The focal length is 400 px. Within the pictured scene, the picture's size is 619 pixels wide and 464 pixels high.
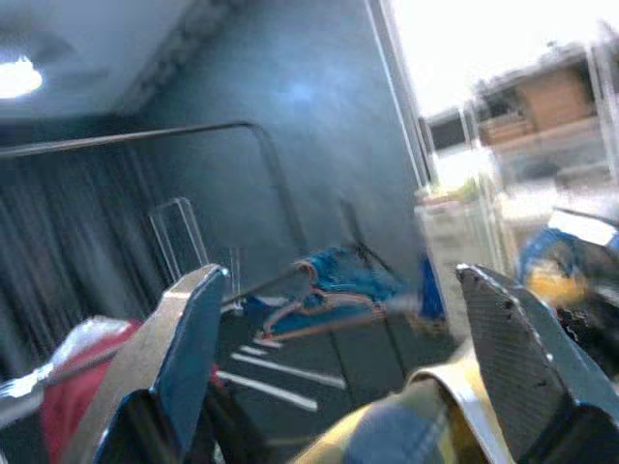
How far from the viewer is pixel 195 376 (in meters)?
0.080

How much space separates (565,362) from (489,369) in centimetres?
2.5

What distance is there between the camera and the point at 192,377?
0.258 feet

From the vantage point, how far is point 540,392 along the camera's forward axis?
0.072 m

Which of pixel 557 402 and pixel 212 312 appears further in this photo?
pixel 212 312

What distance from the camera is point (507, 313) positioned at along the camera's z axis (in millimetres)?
84

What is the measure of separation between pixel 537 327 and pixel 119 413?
0.254 ft

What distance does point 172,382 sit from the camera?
2.78 inches

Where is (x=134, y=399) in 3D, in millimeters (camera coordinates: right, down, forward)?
(-31, 29, 66)

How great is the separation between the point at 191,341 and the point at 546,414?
0.224ft

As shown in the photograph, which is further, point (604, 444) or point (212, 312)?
point (212, 312)

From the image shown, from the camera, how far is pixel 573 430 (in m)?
0.066

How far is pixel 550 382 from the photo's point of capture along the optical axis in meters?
0.069

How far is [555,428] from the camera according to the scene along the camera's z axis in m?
0.068

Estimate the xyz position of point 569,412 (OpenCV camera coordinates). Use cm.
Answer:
(4.2, 3.0, 6.5)
